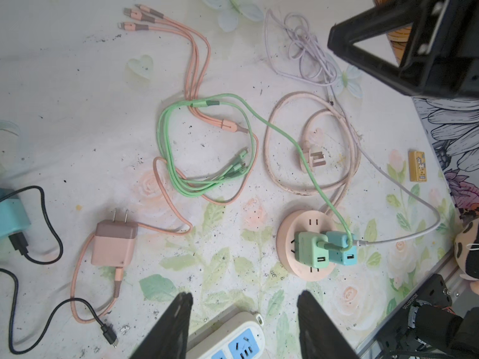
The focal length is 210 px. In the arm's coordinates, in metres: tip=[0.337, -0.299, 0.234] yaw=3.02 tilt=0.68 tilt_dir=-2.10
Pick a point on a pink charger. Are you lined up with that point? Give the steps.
Pink charger: pixel (113, 244)
Going straight down, the gripper lands at: (194, 246)
Gap right in the image ~ -0.095 m
Gap up in the image ~ 0.010 m
Image right, in the arm's axes = (cos(yaw), sin(yaw)) = (cos(3.02), sin(3.02)) = (-0.993, 0.121)
Image up, in the arm's axes = (-sin(yaw), cos(yaw)) = (-0.121, -0.993)
Move = gap right * image right + gap up * image up = -0.095 * (-0.993, 0.121) + 0.010 * (-0.121, -0.993) = (0.093, -0.021) m
New position = tip + move = (0.337, -0.299) + (0.093, -0.021) = (0.430, -0.320) m
Length of the move = sqrt(0.093**2 + (-0.021)**2) = 0.095 m
Lined up (within 0.02 m)? 0.095 >= 0.02, so no
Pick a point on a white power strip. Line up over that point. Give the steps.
White power strip: pixel (228, 346)
Going straight down, the gripper lands at: (194, 246)
Gap right in the image ~ 0.043 m
Gap up in the image ~ -0.116 m
Image right, in the arm's axes = (cos(yaw), sin(yaw)) = (cos(3.02), sin(3.02)) = (-0.993, 0.121)
Image up, in the arm's axes = (-sin(yaw), cos(yaw)) = (-0.121, -0.993)
Move = gap right * image right + gap up * image up = 0.043 * (-0.993, 0.121) + (-0.116) * (-0.121, -0.993) = (-0.029, 0.120) m
New position = tip + move = (0.337, -0.299) + (-0.029, 0.120) = (0.308, -0.179) m
Length of the move = sqrt((-0.029)**2 + 0.120**2) = 0.123 m
Lined up before moving (within 0.02 m)? 0.123 >= 0.02, so no
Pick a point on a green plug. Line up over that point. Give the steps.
Green plug: pixel (311, 248)
Going straight down, the gripper lands at: (194, 246)
Gap right in the image ~ 0.143 m
Gap up in the image ~ -0.001 m
Image right, in the arm's axes = (cos(yaw), sin(yaw)) = (cos(3.02), sin(3.02)) = (-0.993, 0.121)
Image up, in the arm's axes = (-sin(yaw), cos(yaw)) = (-0.121, -0.993)
Move = gap right * image right + gap up * image up = 0.143 * (-0.993, 0.121) + (-0.001) * (-0.121, -0.993) = (-0.142, 0.018) m
New position = tip + move = (0.337, -0.299) + (-0.142, 0.018) = (0.195, -0.281) m
Length of the move = sqrt((-0.142)**2 + 0.018**2) = 0.143 m
Lined up before moving (within 0.02 m)? 0.143 >= 0.02, so no
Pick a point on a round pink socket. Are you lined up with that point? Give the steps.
Round pink socket: pixel (311, 219)
Going straight down, the gripper lands at: (194, 246)
Gap right in the image ~ 0.173 m
Gap up in the image ~ 0.035 m
Image right, in the arm's axes = (cos(yaw), sin(yaw)) = (cos(3.02), sin(3.02)) = (-0.993, 0.121)
Image up, in the arm's axes = (-sin(yaw), cos(yaw)) = (-0.121, -0.993)
Move = gap right * image right + gap up * image up = 0.173 * (-0.993, 0.121) + 0.035 * (-0.121, -0.993) = (-0.176, -0.014) m
New position = tip + move = (0.337, -0.299) + (-0.176, -0.014) = (0.161, -0.313) m
Length of the move = sqrt((-0.176)**2 + (-0.014)**2) = 0.177 m
Lined up (within 0.02 m)? 0.177 >= 0.02, so no
